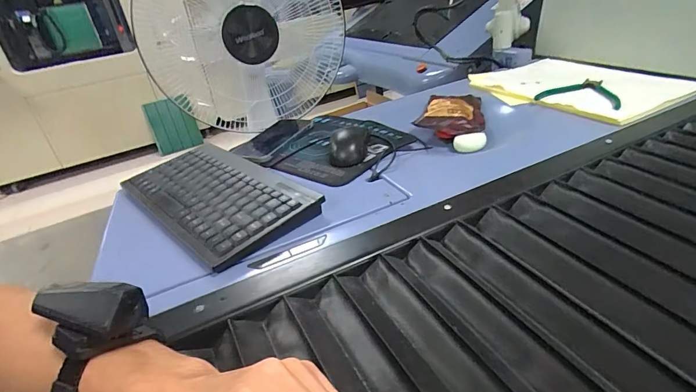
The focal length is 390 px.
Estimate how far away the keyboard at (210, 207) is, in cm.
51.0
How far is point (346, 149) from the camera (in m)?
0.572
